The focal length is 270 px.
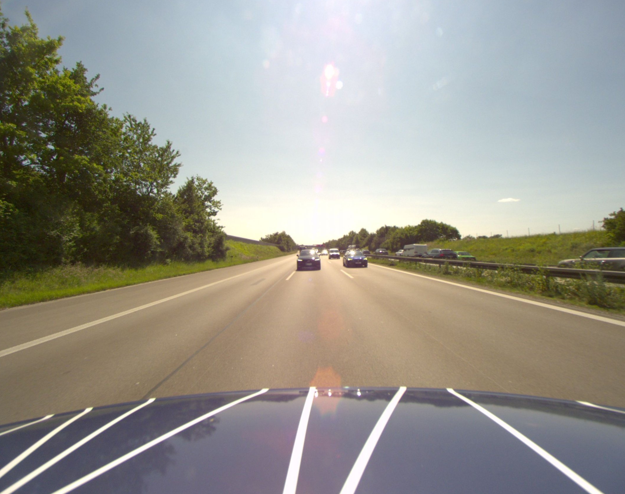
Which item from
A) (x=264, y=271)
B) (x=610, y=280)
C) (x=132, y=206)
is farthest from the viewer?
(x=132, y=206)

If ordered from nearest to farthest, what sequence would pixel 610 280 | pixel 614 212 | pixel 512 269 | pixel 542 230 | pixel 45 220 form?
pixel 610 280
pixel 512 269
pixel 45 220
pixel 614 212
pixel 542 230

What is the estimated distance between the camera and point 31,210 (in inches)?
536

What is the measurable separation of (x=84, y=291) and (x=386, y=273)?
617 inches

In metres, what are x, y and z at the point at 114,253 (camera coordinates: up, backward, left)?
(-0.52, -19.56, 14.49)

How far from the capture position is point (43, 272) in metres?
13.7

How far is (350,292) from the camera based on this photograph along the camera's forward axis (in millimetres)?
10292

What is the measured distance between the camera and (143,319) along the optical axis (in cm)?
699

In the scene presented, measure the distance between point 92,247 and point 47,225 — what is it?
3524 millimetres

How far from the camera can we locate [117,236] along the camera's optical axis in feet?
66.7

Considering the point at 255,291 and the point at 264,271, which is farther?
the point at 264,271

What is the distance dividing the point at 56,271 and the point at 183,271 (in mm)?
8147

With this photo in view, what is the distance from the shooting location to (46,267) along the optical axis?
14260mm

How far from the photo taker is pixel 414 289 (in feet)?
34.4

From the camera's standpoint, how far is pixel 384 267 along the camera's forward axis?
862 inches

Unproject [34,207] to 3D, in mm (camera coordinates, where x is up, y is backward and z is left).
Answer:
(2033, -13808, 14296)

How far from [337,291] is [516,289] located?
6.47m

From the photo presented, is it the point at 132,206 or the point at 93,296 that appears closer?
the point at 93,296

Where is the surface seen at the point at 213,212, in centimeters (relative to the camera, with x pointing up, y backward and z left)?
(521, -4027, 1494)

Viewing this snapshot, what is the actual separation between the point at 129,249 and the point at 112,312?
1498cm

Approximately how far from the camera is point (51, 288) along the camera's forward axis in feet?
42.6

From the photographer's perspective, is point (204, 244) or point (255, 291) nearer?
point (255, 291)

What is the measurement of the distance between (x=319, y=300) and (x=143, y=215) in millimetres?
20468
